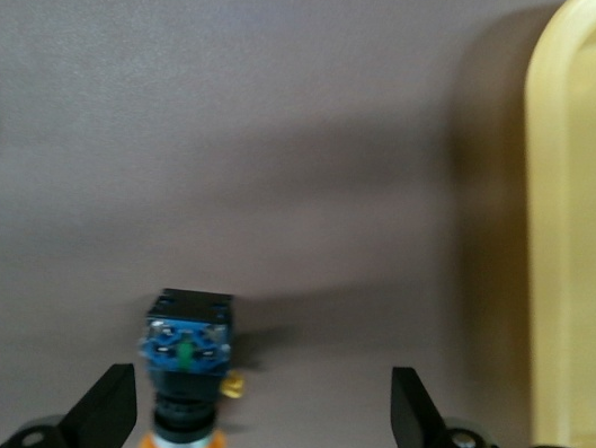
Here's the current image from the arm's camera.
side shift to align with the button located at column 187, row 383 (m; count right as positive) = -0.035
the button located at column 187, row 383 height off gripper centerline, wrist view (m; count down as positive) = +0.011
